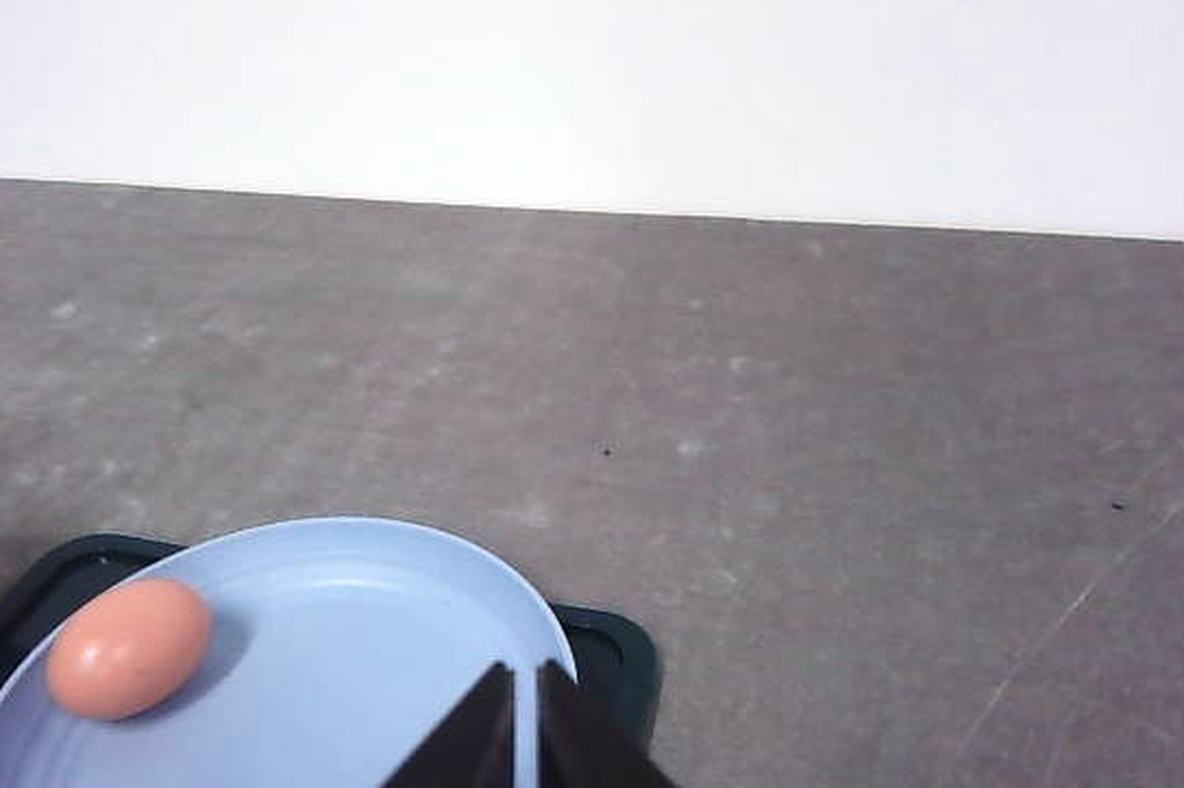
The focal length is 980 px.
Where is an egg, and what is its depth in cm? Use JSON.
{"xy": [133, 643], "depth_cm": 34.1}
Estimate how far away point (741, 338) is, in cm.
56.7
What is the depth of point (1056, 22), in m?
0.581
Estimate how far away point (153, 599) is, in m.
0.355
